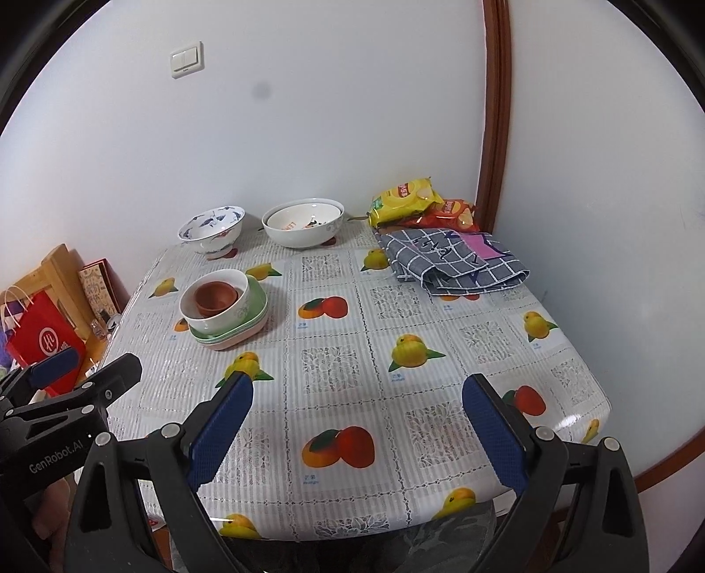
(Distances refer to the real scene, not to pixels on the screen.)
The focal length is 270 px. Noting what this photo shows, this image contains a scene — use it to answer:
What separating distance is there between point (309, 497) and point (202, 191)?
0.738m

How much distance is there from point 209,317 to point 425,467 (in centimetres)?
36.4

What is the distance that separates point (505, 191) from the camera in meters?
0.666

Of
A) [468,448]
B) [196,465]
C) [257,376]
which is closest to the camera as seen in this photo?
[196,465]

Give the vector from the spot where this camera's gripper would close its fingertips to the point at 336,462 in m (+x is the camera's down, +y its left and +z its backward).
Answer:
(0.146, 0.025, -0.139)

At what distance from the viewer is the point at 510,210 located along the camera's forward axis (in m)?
0.665

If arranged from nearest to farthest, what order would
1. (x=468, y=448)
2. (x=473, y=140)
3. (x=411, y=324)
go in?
1. (x=468, y=448)
2. (x=411, y=324)
3. (x=473, y=140)

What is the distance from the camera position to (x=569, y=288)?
491 millimetres

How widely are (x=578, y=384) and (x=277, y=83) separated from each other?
873mm

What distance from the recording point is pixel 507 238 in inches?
27.91

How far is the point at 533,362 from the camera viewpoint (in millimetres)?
356

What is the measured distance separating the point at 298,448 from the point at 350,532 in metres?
0.118

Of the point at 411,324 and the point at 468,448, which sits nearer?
the point at 468,448

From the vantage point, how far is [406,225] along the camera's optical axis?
0.657 meters

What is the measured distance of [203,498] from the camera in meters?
0.216

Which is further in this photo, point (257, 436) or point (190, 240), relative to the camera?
point (190, 240)

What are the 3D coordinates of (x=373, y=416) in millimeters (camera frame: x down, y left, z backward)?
(142, -18, -311)

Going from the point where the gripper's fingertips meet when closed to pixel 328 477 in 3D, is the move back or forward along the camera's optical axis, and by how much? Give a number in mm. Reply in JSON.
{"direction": "forward", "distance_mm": 125}

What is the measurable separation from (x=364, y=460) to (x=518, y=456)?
0.250 metres

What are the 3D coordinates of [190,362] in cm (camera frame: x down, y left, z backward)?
(9.9, 26.8, -36.7)

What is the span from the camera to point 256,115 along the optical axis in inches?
20.66

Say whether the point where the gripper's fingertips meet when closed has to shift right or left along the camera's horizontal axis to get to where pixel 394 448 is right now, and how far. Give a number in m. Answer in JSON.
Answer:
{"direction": "right", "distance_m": 0.040}

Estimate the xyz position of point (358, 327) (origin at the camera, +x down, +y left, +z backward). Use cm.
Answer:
(4.2, -0.1, -42.6)

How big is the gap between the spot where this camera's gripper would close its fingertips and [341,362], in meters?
0.252

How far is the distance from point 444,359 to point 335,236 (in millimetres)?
409

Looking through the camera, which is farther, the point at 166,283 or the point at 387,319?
the point at 166,283

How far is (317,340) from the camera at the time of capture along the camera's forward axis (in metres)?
0.405
